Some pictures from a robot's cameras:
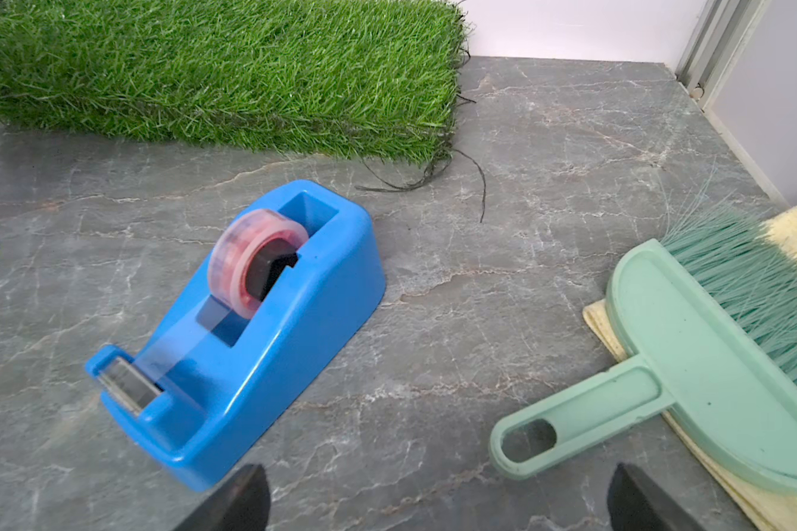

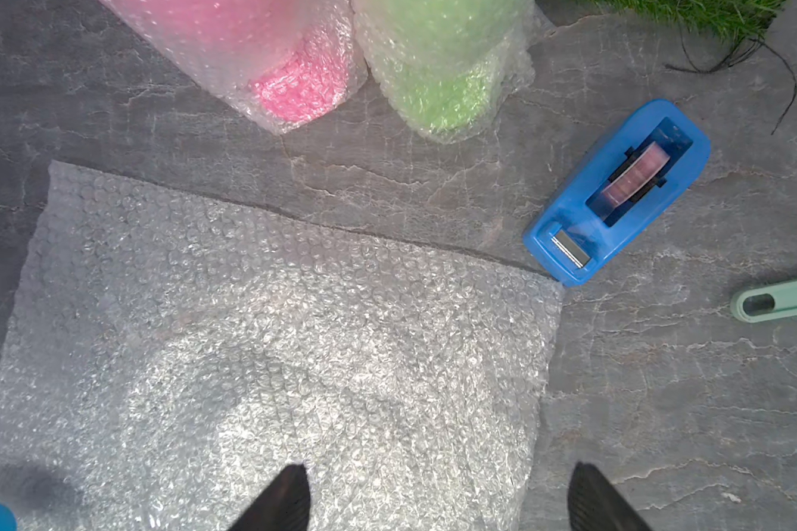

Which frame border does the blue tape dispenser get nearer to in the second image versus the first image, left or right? Right.
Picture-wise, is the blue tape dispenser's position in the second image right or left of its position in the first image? Right.
